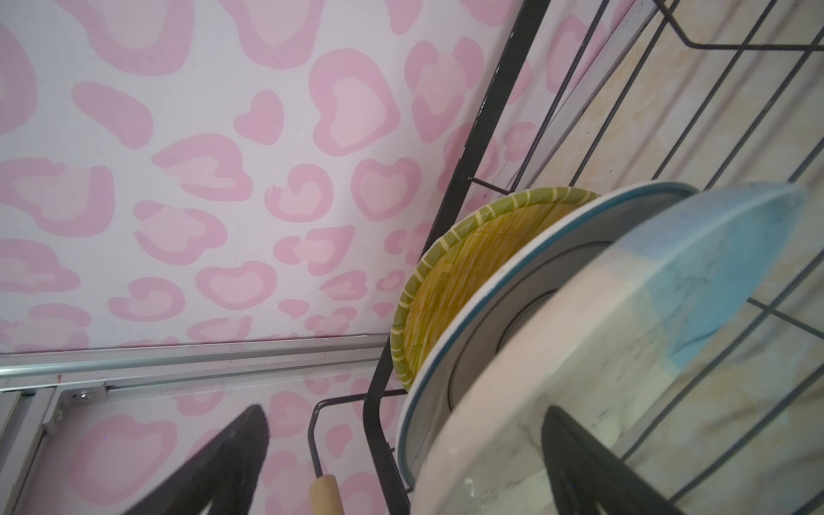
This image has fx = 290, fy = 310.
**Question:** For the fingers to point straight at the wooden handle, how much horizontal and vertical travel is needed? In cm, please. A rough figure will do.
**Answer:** left: 5 / down: 12

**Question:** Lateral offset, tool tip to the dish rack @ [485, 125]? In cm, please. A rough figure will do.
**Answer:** right: 5

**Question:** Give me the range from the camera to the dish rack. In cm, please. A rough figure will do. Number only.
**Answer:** 16

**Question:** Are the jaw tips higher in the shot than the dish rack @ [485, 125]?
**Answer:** no

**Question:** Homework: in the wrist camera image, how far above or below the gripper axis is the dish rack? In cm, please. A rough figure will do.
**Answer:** up: 8

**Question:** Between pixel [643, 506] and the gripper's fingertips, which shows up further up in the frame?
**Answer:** the gripper's fingertips

